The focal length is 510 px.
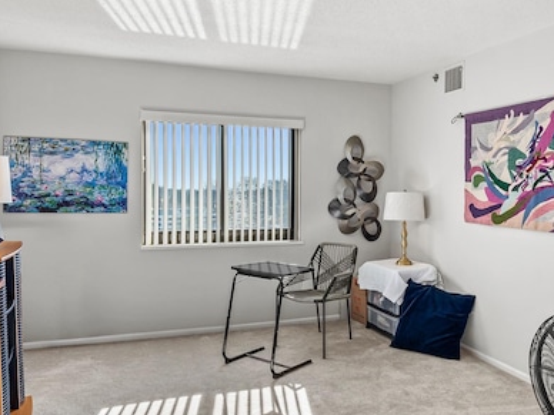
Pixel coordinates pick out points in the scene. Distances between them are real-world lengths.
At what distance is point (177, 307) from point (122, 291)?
0.50m

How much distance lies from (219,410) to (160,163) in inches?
94.8

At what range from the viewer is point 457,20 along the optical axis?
3.23 meters

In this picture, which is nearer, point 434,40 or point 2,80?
point 434,40

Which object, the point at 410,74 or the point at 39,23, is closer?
the point at 39,23

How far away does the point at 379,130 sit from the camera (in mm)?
5309

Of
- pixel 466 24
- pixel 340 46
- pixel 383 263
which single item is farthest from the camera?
pixel 383 263

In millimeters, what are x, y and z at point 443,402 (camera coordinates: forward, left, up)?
(3113, -1058, -1244)

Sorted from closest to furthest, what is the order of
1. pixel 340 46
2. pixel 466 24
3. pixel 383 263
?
pixel 466 24, pixel 340 46, pixel 383 263

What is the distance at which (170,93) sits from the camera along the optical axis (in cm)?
473

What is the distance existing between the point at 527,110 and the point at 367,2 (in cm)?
139

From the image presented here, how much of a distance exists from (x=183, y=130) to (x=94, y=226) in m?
1.14

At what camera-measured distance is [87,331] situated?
15.2 feet

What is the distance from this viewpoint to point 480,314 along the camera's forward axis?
392 cm

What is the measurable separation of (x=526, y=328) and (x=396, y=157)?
2.32 metres

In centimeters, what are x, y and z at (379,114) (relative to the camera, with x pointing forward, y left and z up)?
(531, -110, 99)

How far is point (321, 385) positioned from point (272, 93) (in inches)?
111

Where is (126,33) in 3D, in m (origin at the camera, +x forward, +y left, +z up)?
(3.81, 1.07, 1.26)

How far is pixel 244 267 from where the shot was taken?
4.00 meters

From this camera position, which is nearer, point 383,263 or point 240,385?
point 240,385

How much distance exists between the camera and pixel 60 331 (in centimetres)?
457

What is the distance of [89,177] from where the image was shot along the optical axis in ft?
15.0

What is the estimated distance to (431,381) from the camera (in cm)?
346
